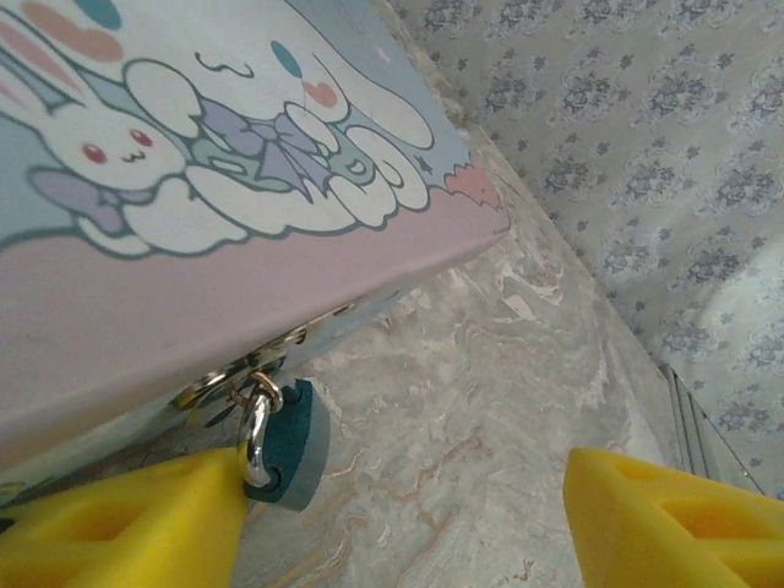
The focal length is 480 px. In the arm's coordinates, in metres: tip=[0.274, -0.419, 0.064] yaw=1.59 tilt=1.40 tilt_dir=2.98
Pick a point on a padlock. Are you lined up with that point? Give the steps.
Padlock: at (292, 445)
Going straight down, the gripper lands at: (253, 542)
Error right in the picture: about -0.021 m, ignoring height (the point only appears right of the landing spot because of the viewpoint)
Error up in the picture: about 0.000 m
Picture right, in the arm's axes = (cos(yaw), sin(yaw)) = (cos(1.59), sin(1.59)) = (-0.019, 1.000)
Picture up, in the arm's axes = (-sin(yaw), cos(yaw)) = (-1.000, -0.019)
Move = error right * picture right + error up * picture up = -0.021 * (-0.019, 1.000) + 0.000 * (-1.000, -0.019) = (0.000, -0.021) m
New position = tip + move = (0.274, -0.419) + (0.000, -0.021) = (0.274, -0.440) m
Distance to move = sqrt(0.000^2 + (-0.021)^2) = 0.021 m
Lined up (within 0.02 m)? 0.021 >= 0.02, so no
